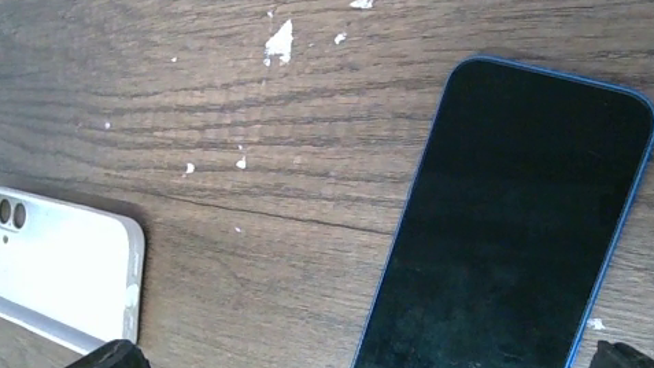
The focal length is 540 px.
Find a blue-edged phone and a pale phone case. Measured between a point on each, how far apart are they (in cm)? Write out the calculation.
Blue-edged phone: pixel (534, 161), depth ≈ 17.8 cm
Pale phone case: pixel (62, 275), depth ≈ 30.7 cm
Offset in the image plane ≈ 23.8 cm
Depth offset = 30.7 − 17.8 = 12.9 cm
Total distance = √(offset in the image plane² + depth offset²) = √(23.8² + 12.9²) = 27.1 cm
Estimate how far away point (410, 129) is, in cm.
20.9
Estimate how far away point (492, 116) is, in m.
0.185
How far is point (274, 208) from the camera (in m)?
0.239
